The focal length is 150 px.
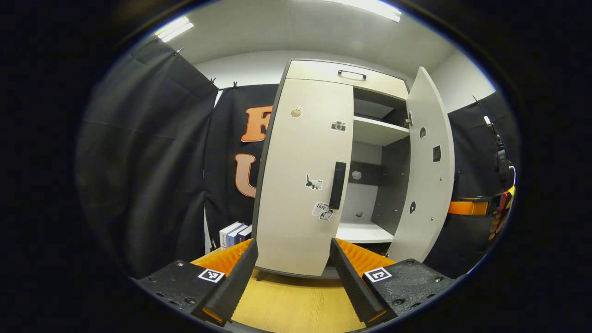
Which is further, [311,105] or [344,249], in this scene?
[311,105]

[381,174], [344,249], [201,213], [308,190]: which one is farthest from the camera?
[201,213]

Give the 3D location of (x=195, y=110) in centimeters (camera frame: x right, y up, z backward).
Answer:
(-74.3, 49.6, -84.3)

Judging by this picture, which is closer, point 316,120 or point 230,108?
point 316,120

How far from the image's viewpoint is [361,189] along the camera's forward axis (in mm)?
718

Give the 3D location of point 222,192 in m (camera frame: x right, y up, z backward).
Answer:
(-0.561, -0.207, -1.036)

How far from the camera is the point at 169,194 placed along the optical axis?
66.2 cm

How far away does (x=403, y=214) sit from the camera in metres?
0.38

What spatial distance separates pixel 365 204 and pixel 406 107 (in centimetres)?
57.5

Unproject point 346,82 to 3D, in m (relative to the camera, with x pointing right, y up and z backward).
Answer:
(0.192, 0.368, -0.446)

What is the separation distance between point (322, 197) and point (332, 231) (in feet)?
0.44

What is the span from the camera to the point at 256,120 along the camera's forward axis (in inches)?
40.18

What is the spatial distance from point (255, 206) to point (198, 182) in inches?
31.23

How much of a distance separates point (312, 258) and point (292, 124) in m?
0.51

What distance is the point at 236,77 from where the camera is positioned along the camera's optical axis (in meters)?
1.10

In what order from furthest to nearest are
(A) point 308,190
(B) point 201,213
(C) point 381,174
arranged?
1. (B) point 201,213
2. (C) point 381,174
3. (A) point 308,190

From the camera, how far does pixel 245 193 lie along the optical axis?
0.99 m

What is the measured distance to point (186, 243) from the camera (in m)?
0.74

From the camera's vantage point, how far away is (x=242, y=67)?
1.10m

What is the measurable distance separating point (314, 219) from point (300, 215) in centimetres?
4.6

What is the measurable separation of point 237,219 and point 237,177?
1.221 ft

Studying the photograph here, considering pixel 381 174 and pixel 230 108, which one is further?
pixel 230 108

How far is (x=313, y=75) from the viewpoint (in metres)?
0.46
